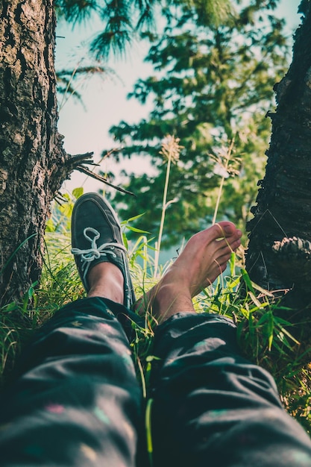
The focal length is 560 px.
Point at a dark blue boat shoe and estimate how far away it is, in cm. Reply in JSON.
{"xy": [98, 241], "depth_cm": 120.7}
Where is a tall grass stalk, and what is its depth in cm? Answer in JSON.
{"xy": [170, 156], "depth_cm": 134.3}
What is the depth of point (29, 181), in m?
0.963
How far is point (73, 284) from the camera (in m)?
1.153
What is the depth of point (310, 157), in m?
0.918
